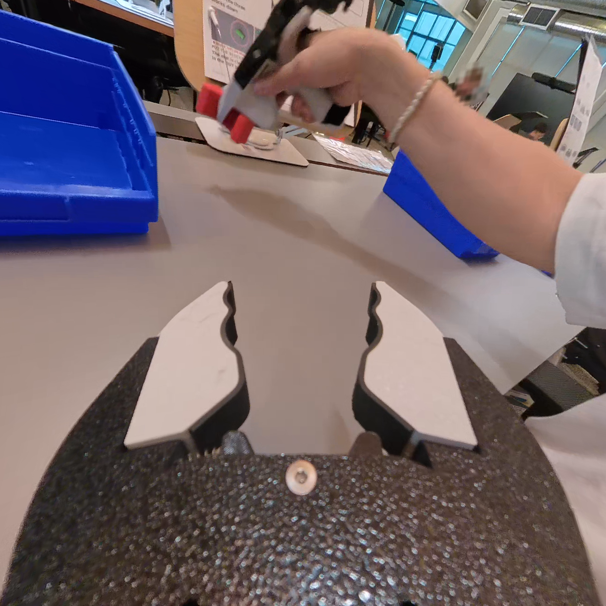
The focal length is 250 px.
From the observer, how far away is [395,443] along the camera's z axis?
0.07 metres

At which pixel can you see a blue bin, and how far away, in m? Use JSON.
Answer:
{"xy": [65, 157], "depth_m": 0.312}

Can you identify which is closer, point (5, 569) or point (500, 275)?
point (5, 569)

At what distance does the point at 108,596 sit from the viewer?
0.04 m

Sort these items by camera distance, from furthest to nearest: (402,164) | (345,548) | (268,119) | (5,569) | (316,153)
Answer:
(316,153)
(402,164)
(268,119)
(5,569)
(345,548)

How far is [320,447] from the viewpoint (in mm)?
187

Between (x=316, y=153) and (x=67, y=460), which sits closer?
(x=67, y=460)

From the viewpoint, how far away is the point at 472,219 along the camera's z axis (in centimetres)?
28.9

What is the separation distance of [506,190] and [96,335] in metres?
0.39

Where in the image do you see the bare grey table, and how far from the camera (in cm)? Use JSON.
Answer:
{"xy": [262, 236], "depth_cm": 34.3}

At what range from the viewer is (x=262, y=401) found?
0.644 ft

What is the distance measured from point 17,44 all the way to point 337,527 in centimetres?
55.1

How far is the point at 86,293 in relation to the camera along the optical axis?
0.680 ft

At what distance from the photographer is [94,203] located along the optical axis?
214 mm

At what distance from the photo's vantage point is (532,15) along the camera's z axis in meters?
4.81

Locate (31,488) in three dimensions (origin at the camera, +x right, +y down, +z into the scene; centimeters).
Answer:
(-13.7, 9.3, 12.8)

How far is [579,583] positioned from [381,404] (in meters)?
0.04

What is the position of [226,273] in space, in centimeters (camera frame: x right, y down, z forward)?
(-8.2, -3.1, 27.4)

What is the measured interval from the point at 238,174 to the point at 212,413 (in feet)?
1.54
